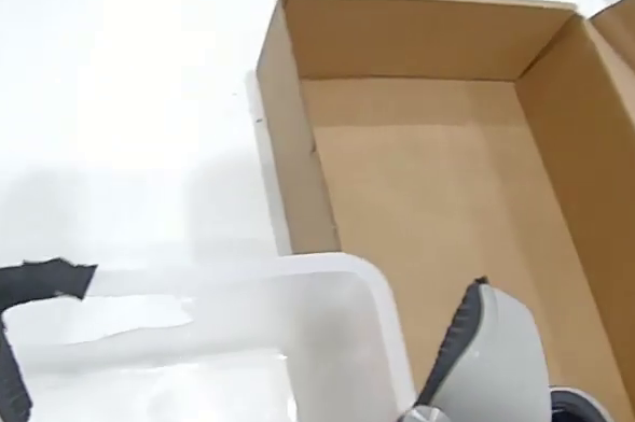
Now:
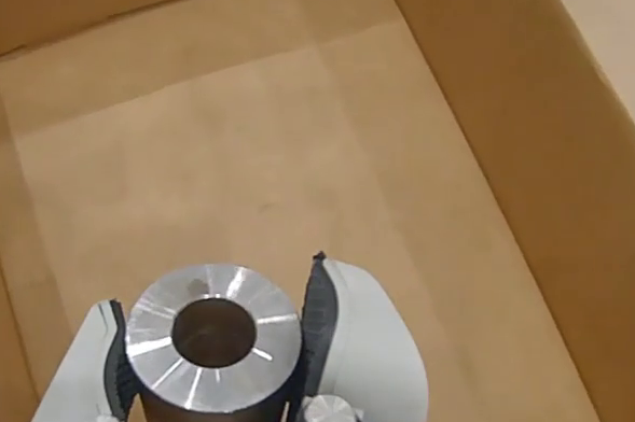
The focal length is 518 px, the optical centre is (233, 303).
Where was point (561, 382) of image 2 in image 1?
[600, 352]
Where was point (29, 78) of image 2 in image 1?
[310, 96]
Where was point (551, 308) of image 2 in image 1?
[598, 309]
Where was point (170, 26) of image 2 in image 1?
[396, 91]
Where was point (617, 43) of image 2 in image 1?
out of view
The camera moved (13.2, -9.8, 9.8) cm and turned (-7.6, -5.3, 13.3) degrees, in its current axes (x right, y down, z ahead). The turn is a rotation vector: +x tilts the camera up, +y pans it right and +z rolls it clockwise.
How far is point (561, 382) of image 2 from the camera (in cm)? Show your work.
Match in image 1: (600, 352)
Lens distortion: too large to triangulate
Depth ≈ 19.5 cm
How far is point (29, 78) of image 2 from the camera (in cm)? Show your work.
Match in image 1: (310, 96)
Lens distortion: small
Corrected for the turn = (310, 96) rotated by (7.6, 5.3, -13.3) degrees = (304, -11)
Disparity in x = 304 − 29 = 275 px
Pixels from centre = 304 − 233 = 71 px
Depth = (focal length × move right − pixels from centre × move ahead) / disparity = (518 × 13.2 − 71 × 9.8) / 275 = (6837.6 − 695.8) / 275 = 6141.8 / 275 = 22.3 cm
